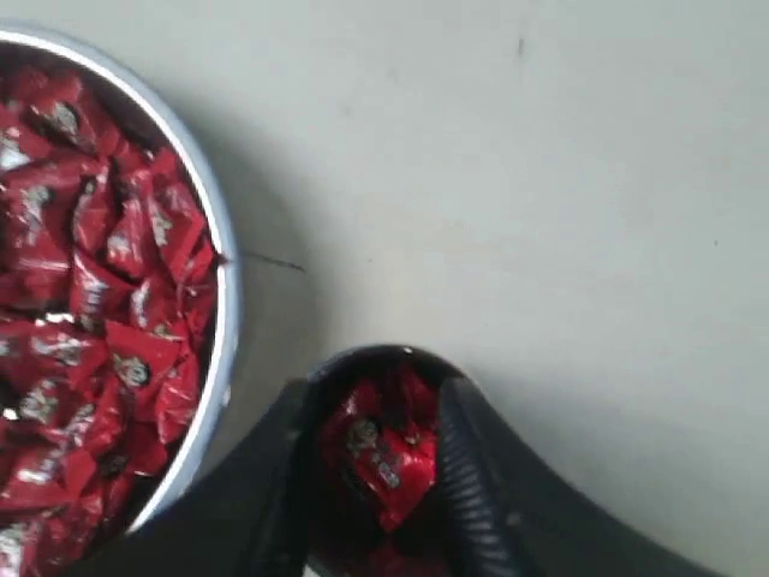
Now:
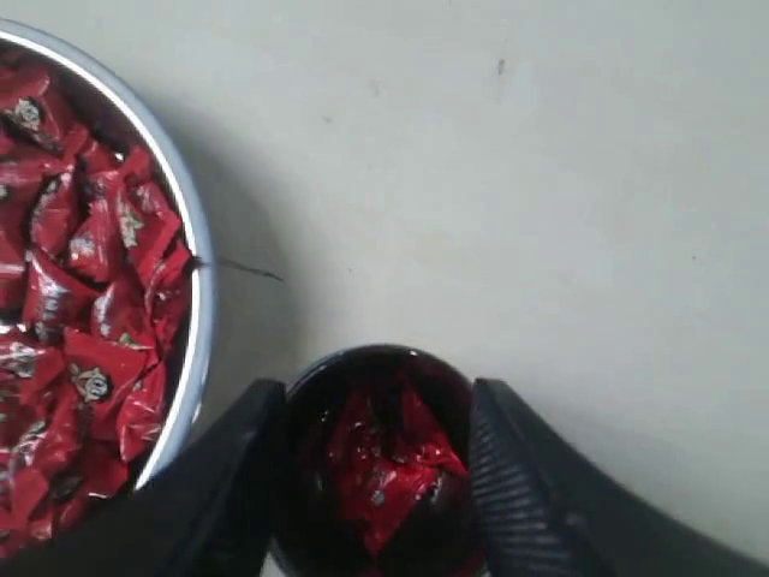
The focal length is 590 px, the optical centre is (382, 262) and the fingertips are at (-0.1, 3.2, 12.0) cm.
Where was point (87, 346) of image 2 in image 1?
[127, 337]
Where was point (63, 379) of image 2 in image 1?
[106, 367]
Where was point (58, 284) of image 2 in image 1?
[98, 279]
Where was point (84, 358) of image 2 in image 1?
[124, 348]
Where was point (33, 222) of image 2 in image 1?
[73, 222]
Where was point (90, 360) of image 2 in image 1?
[130, 349]
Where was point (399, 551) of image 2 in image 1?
[414, 531]
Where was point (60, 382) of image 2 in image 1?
[104, 370]
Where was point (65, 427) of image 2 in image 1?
[110, 411]
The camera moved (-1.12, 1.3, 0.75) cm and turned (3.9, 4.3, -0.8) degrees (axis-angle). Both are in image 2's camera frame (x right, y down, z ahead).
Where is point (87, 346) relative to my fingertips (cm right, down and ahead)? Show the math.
Same point in image 1: (127, 337)
Lens distortion: small
Corrected for the turn = (127, 337) rotated by (-3.9, -4.3, 0.8) degrees = (68, 378)
Shift in y = 378 - 346 = 32 px
Pixels from centre = 378 - 262 = 116 px
Depth = (focal length × move down - pixels from centre × move ahead) / shift = (590 × 1.3 - 116 × 0.75) / 32 = (767 - 87) / 32 = 680 / 32 = 21.2 cm
Right of the camera = (x - centre x) × depth / focal length = (87 - 382) × 21.2 / 590 = -10.6 cm
Down from the camera = (y - centre y) × depth / focal length = (346 - 262) × 21.2 / 590 = 3.0 cm
Offset = (right, down, depth) - fingertips = (-10.6, 3.0, 21.2) - (-0.1, 3.2, 12.0) = (-10.5, -0.2, 9.2) cm
Would closing now pinch that exact spot? no
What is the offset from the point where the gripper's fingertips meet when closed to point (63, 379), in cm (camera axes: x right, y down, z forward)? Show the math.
Same point in image 1: (106, 367)
Lens distortion: small
Corrected for the turn = (106, 367) rotated by (-3.9, -4.3, 0.8) degrees = (43, 410)
Shift in y = 410 - 379 = 31 px
Pixels from centre = 410 - 262 = 148 px
Depth = (focal length × move down - pixels from centre × move ahead) / shift = (590 × 1.3 - 148 × 0.75) / 31 = (767 - 111) / 31 = 656 / 31 = 21.2 cm
Right of the camera ≈ -11.3 cm
Down from the camera ≈ 4.1 cm
Offset = (right, down, depth) - fingertips = (-11.3, 4.1, 21.2) - (-0.1, 3.2, 12.0) = (-11.2, 0.9, 9.2) cm
Would closing now pinch that exact spot? no
